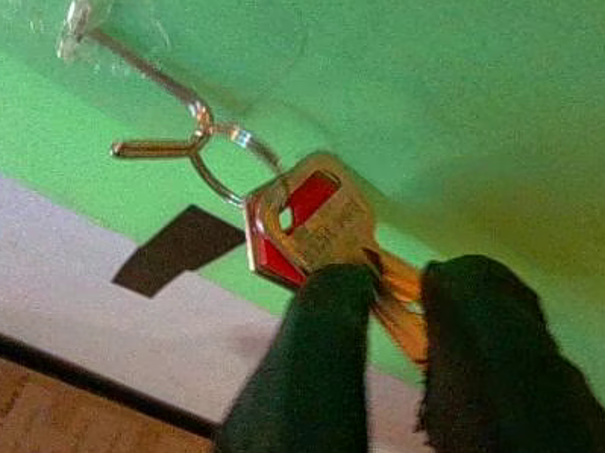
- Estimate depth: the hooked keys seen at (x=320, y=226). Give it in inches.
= 4.0
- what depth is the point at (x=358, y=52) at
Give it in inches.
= 3.4
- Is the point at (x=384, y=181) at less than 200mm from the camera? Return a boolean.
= True
